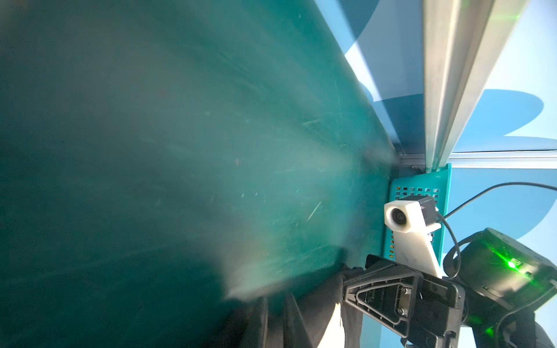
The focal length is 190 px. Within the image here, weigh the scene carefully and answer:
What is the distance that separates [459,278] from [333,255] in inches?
6.72

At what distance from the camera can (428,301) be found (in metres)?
0.196

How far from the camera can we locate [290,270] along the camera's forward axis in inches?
5.36

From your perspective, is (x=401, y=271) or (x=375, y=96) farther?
(x=375, y=96)

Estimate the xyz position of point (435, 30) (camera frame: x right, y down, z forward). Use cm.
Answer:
(7.3, -6.4, 9.0)

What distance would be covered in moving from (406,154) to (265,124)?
541 millimetres

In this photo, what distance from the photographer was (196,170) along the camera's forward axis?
7.6cm

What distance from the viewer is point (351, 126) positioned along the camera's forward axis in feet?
0.684

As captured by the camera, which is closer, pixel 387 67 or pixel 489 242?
pixel 387 67

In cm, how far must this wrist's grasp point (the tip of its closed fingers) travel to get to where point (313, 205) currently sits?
7.1

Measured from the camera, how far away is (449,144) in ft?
0.795

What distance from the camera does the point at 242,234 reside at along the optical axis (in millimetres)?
98

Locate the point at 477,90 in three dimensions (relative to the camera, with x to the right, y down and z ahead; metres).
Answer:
(0.135, -0.056, 0.130)

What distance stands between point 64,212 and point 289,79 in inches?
4.32

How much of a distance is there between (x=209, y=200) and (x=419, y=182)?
1.564ft

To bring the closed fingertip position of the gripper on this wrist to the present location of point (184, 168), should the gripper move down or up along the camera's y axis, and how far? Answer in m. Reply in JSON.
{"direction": "up", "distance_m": 0.054}

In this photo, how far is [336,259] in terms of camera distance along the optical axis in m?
0.212

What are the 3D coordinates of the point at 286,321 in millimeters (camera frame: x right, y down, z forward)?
(4, 50, 73)

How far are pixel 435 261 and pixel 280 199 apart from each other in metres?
0.211

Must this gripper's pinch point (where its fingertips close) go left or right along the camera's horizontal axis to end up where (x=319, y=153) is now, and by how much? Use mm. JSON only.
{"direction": "right", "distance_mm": 35}

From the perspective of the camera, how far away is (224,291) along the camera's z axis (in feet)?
0.303

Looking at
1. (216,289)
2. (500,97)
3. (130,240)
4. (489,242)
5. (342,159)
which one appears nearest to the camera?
(130,240)

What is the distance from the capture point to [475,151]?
1.693 feet

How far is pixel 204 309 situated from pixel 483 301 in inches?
12.07

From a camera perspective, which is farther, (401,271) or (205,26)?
(401,271)

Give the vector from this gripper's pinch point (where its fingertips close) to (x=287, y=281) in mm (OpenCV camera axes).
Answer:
(9, 16, 41)

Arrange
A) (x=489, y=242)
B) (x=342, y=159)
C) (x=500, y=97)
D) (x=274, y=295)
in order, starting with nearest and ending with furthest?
1. (x=274, y=295)
2. (x=342, y=159)
3. (x=489, y=242)
4. (x=500, y=97)
